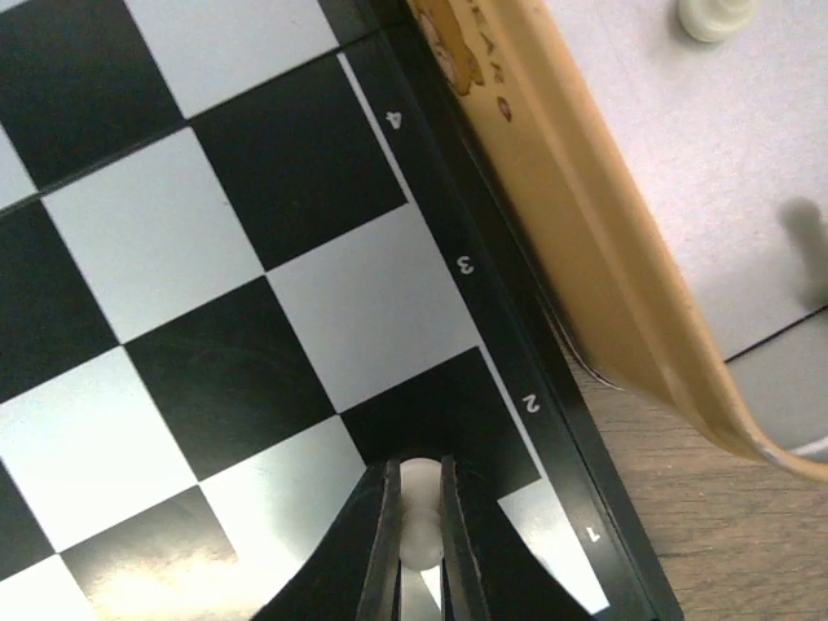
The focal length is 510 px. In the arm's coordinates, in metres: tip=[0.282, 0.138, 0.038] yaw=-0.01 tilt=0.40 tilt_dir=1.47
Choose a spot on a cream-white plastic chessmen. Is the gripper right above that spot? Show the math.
Cream-white plastic chessmen: pixel (700, 22)
Going straight down, the gripper lands at: (419, 492)
Gap right in the image ≈ 0.061 m
Gap up in the image ≈ 0.096 m
Image right, in the arm's axes = (cos(yaw), sin(yaw)) = (cos(-0.01), sin(-0.01)) = (1.000, -0.010)
Image up, in the arm's axes = (-sin(yaw), cos(yaw)) = (0.010, 1.000)
Move = gap right * image right + gap up * image up = 0.061 * (1.000, -0.010) + 0.096 * (0.010, 1.000) = (0.062, 0.095) m
New position = tip + move = (0.282, 0.138) + (0.062, 0.095) = (0.344, 0.233) m
Length of the move = sqrt(0.062^2 + 0.095^2) = 0.113 m
Lined up (within 0.02 m)? 0.113 >= 0.02, so no
